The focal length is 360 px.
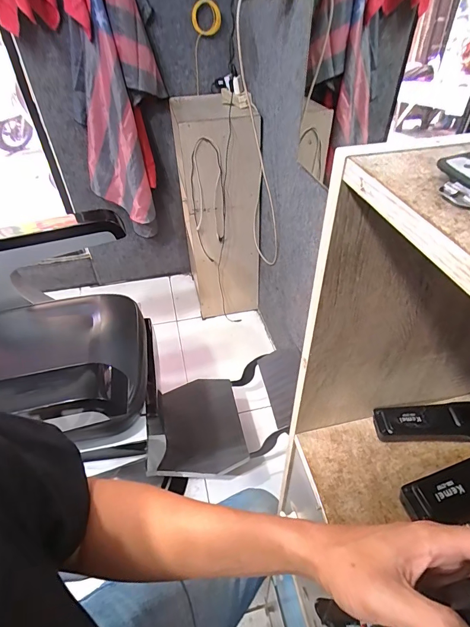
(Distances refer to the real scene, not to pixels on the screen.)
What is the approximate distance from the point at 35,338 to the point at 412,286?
0.96 m

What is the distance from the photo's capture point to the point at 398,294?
0.920 feet

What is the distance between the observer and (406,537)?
0.818ft

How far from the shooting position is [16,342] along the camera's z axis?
95.5 centimetres

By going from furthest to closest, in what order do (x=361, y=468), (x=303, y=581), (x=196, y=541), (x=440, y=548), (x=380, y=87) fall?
1. (x=380, y=87)
2. (x=303, y=581)
3. (x=361, y=468)
4. (x=196, y=541)
5. (x=440, y=548)

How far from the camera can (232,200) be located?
1454 millimetres

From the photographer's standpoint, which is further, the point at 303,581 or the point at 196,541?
the point at 303,581

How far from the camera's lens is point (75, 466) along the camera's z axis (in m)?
0.39

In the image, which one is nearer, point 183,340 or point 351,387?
point 351,387

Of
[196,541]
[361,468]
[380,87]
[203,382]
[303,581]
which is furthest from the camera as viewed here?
[380,87]

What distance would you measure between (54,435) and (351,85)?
170.3 cm

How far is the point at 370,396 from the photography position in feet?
1.23

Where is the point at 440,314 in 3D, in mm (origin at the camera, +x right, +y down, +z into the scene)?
(176, 1, 309)

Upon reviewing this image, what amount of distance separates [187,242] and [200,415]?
1.02m

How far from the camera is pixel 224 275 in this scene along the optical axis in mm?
1676

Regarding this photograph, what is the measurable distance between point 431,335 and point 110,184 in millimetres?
1483

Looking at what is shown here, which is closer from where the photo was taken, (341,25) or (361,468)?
(361,468)

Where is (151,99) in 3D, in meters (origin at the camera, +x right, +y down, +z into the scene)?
(-0.325, -0.828, 1.400)

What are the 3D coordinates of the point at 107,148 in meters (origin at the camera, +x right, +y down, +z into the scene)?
(-0.479, -0.619, 1.360)

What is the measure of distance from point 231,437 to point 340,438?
810 millimetres

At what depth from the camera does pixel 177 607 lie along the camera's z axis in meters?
0.51

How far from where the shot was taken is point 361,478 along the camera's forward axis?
14.22 inches

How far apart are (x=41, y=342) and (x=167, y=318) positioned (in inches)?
32.98
